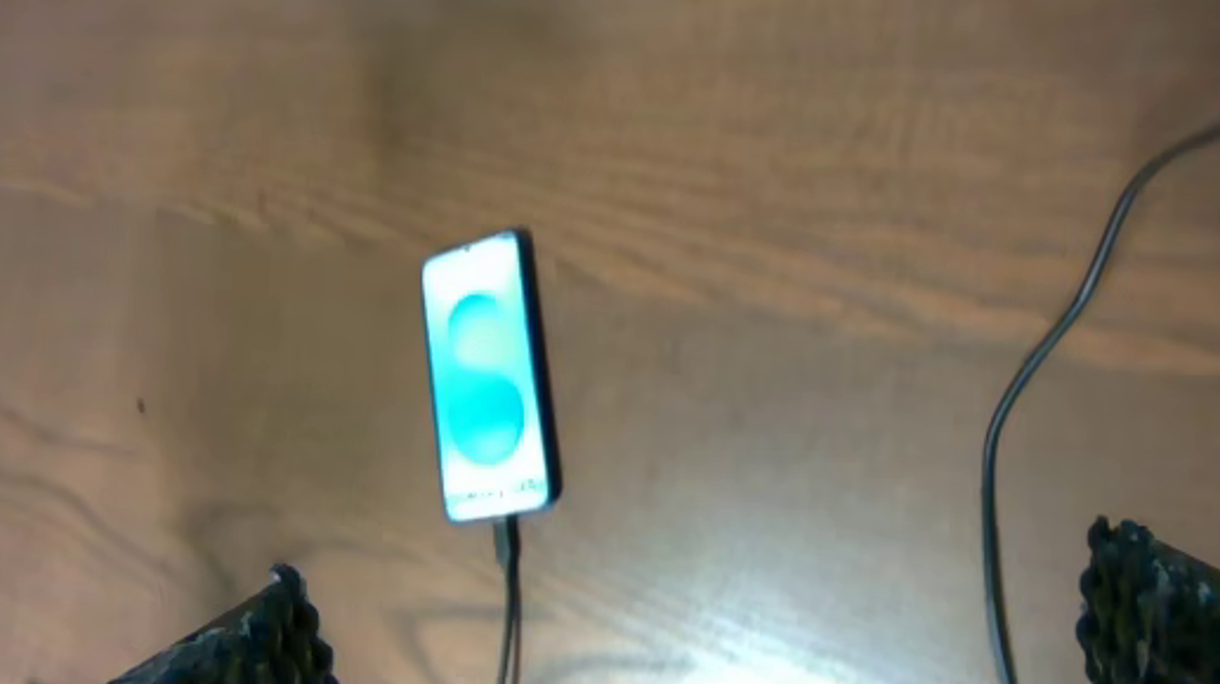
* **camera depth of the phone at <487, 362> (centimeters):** 43.8
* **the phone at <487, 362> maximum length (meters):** 0.159
